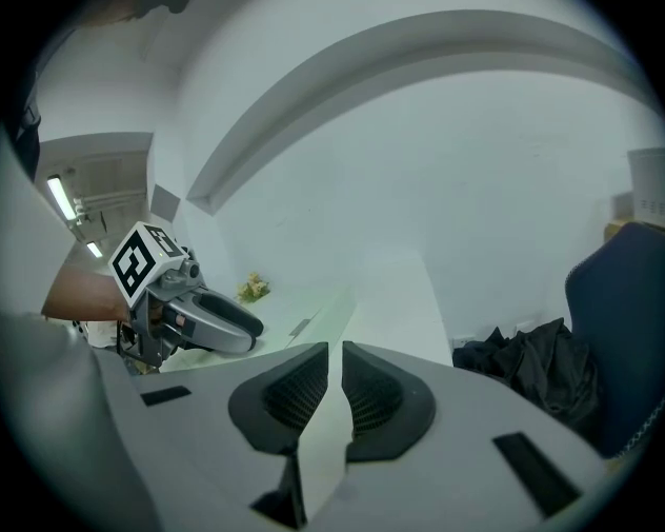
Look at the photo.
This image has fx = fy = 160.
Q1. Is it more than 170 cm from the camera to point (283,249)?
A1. no

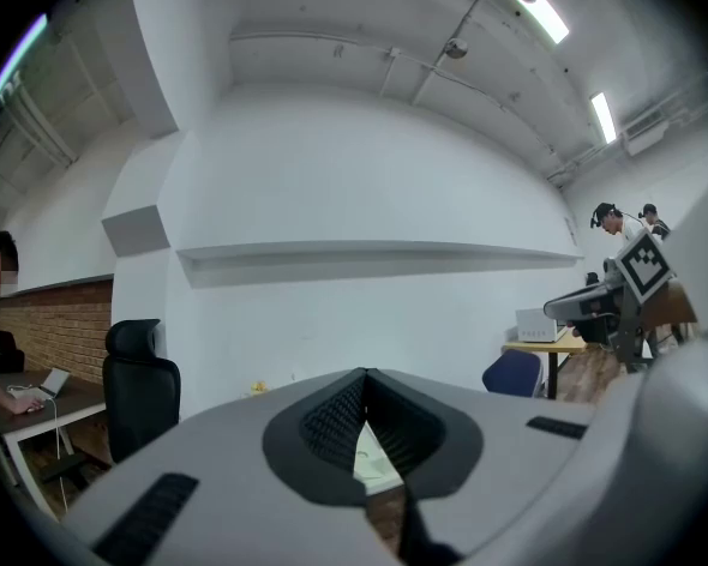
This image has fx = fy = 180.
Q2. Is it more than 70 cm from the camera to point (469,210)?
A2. yes

